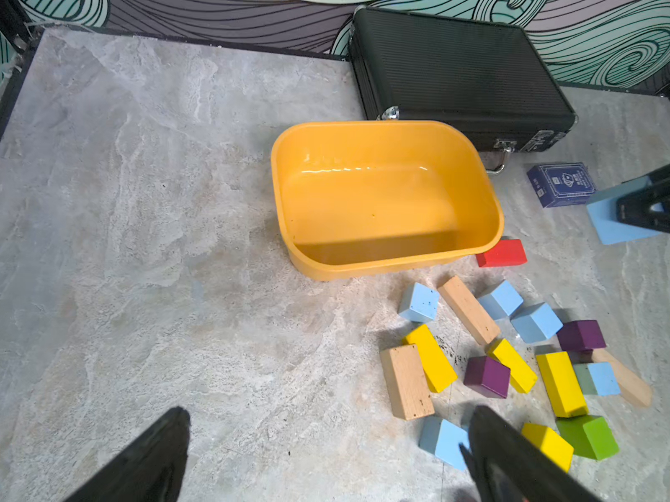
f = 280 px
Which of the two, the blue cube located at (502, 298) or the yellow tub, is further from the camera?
yellow tub

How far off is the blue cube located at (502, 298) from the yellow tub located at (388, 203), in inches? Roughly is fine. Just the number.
7

